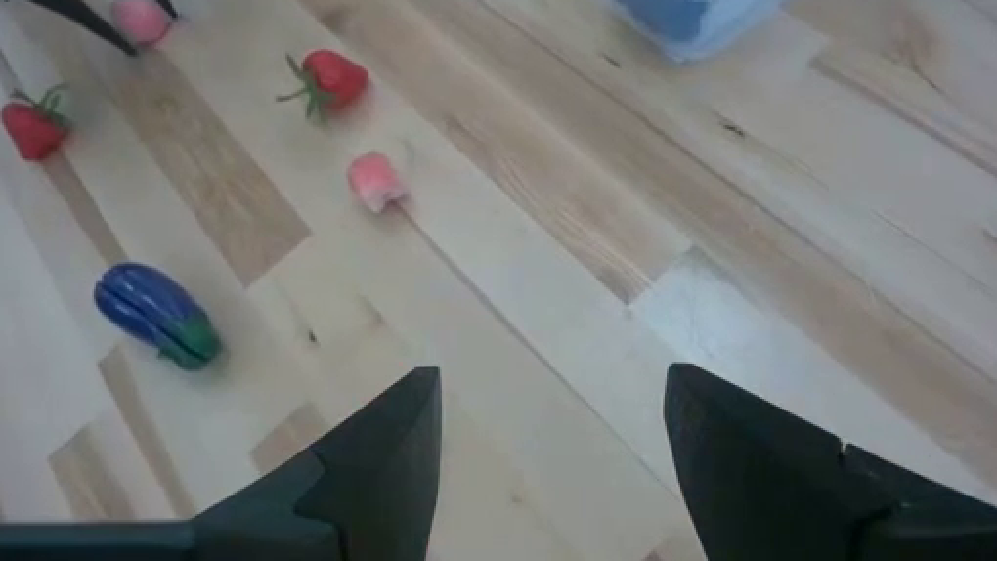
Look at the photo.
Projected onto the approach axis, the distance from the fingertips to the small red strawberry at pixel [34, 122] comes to 30 cm.
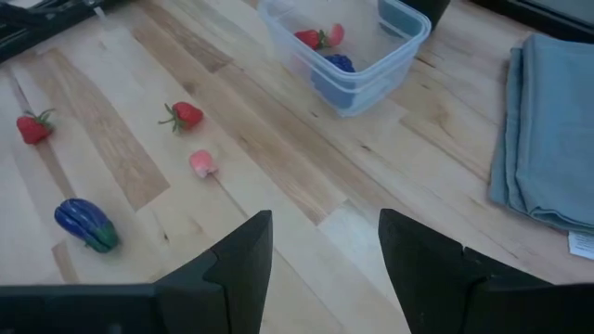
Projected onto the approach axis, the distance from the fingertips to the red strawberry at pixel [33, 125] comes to 27 cm.
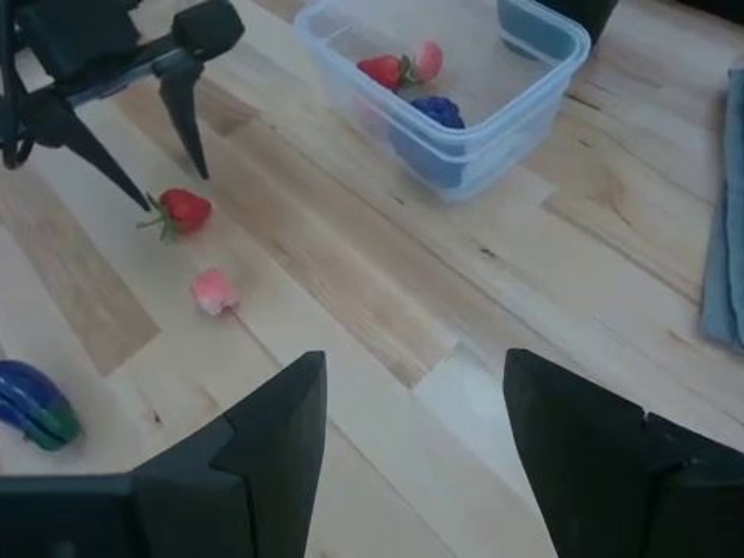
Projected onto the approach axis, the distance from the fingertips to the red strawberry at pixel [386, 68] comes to 33 cm.
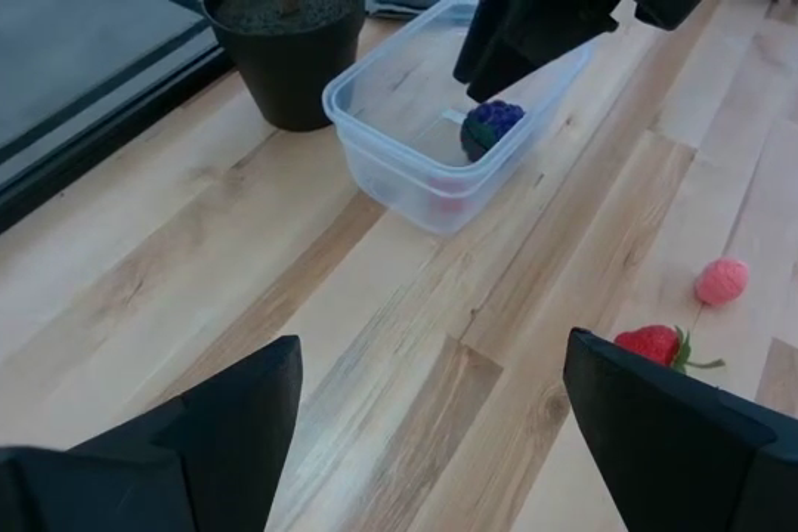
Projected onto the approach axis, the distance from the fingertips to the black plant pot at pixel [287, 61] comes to 27 cm.
